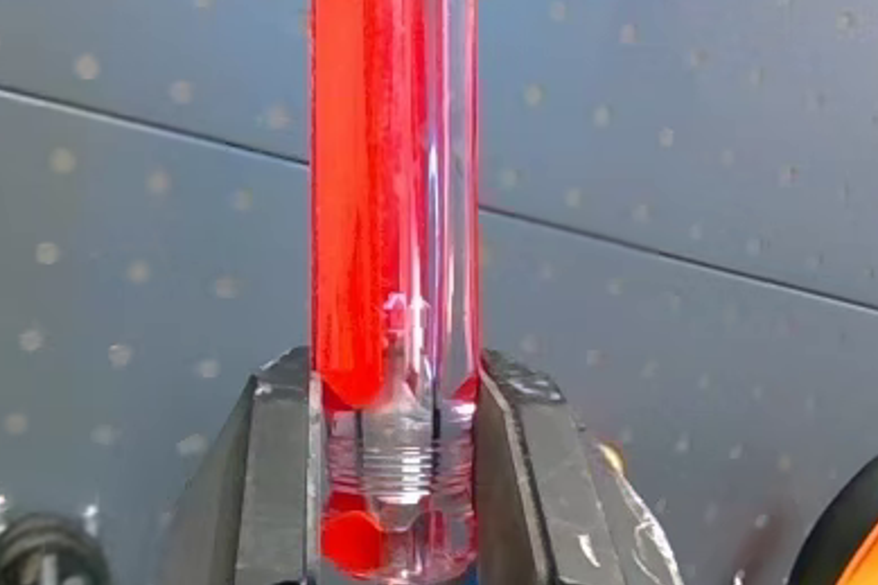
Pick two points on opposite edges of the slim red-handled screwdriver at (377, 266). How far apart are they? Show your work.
True size ≈ 2.1 cm
Edge pixels: (312, 266), (477, 266)
Apparent size = 477 - 312 = 165 px
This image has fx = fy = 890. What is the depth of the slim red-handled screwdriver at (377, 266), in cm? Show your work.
Depth = focal length · true size / apparent size = 890 · 2.1 / 165 = 11.3 cm
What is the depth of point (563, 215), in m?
0.272
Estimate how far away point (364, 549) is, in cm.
11.2
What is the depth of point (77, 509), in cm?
25.4
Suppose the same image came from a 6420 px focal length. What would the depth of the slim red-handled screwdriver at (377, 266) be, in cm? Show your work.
Depth = focal length · true size / apparent size = 6420 · 2.1 / 165 = 81.7 cm
